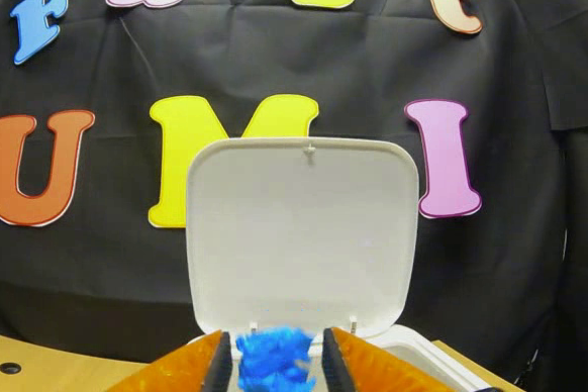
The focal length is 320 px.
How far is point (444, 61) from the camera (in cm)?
69.4
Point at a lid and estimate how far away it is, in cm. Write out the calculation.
Pixel: (300, 201)
Edges: (186, 234), (416, 238)
Span in pixels = √((416 - 186)² + (238 - 234)²) = 230 px
Physical span ≈ 19.4 cm
Distance = focal length · physical span / span in pixels = 320 · 19.4 / 230 = 27.0 cm
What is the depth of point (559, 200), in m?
0.635
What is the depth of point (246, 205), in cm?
25.1
